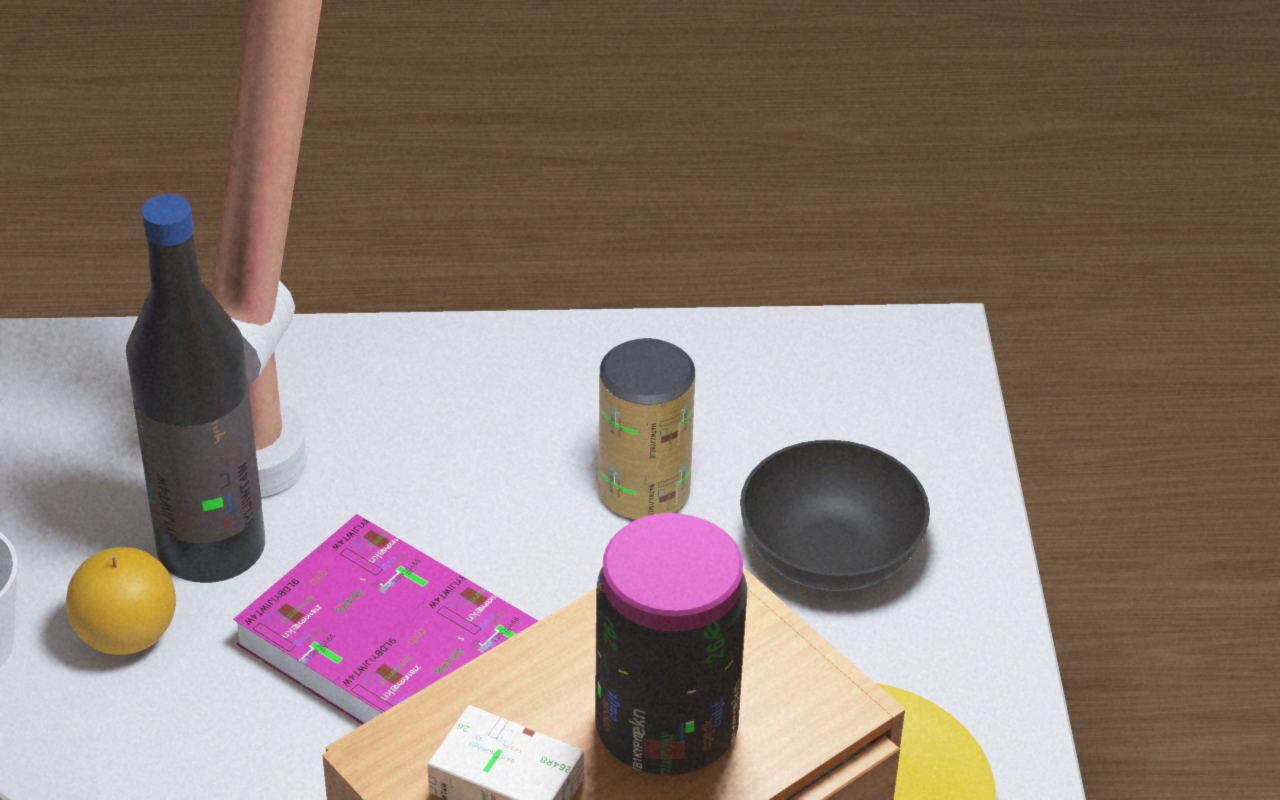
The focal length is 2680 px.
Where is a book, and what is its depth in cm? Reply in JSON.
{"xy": [373, 621], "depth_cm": 178.8}
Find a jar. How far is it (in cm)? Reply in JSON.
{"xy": [669, 643], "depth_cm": 130.7}
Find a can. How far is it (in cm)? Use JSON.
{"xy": [645, 428], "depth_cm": 182.9}
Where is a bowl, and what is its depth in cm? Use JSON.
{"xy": [834, 513], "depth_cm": 189.9}
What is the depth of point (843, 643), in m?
1.82
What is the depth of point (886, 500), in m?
1.89
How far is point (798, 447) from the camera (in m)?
1.89
